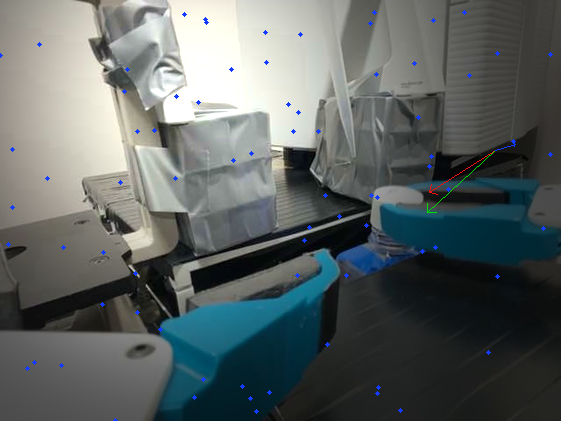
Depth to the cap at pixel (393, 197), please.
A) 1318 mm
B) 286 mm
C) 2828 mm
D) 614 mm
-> B)
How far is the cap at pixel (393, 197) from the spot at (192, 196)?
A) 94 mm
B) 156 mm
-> B)
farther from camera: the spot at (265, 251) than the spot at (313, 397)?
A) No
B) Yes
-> B)
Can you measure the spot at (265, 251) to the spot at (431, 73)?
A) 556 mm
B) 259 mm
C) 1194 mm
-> B)
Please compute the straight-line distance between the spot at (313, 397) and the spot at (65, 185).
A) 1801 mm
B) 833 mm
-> B)
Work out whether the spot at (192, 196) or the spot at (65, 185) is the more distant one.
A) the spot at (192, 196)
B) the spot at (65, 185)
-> B)
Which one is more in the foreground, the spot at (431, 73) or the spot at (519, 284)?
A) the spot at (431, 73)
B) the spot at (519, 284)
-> B)
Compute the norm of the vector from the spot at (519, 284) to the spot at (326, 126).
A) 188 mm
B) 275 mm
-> B)
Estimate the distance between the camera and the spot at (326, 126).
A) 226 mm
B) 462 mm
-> B)
